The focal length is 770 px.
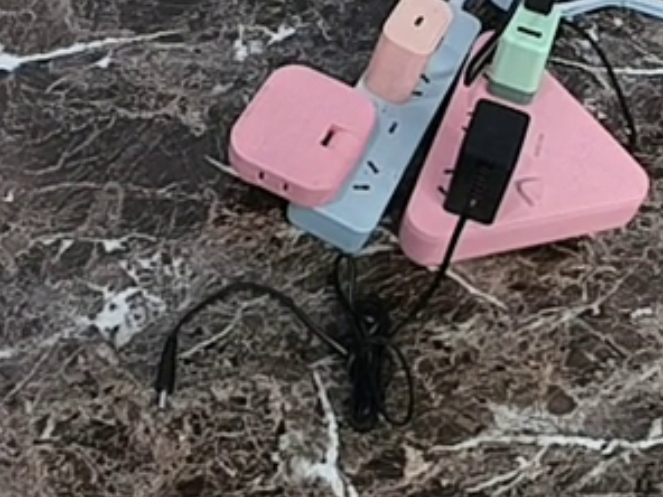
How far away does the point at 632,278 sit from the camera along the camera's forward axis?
1.365ft

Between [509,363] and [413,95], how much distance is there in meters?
0.15

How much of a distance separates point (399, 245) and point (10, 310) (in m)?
0.19

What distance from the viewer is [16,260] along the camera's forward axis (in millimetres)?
345

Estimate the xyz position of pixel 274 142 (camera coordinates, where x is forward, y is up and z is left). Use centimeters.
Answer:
(35.4, 4.9, 2.7)

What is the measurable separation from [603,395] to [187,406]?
0.21m

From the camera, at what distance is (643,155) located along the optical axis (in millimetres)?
464

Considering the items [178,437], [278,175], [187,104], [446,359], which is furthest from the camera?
[187,104]

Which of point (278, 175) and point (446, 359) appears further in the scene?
point (446, 359)

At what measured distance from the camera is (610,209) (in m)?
0.38

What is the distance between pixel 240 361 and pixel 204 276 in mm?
45

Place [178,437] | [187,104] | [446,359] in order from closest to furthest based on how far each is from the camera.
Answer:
1. [178,437]
2. [446,359]
3. [187,104]

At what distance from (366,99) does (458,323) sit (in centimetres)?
12.0

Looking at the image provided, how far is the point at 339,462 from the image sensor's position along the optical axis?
0.33 metres

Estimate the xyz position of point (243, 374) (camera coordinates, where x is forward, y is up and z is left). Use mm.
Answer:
(344, -57, 41)

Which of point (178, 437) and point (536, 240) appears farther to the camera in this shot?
point (536, 240)

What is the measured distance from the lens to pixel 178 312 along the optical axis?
35.1cm

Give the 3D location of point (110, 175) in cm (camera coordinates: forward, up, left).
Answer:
(37.5, 3.6, 11.1)

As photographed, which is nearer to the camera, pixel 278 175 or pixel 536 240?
pixel 278 175

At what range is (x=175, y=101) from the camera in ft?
1.32

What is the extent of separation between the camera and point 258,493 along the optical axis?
1.052 feet

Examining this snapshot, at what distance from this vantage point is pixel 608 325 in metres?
0.40
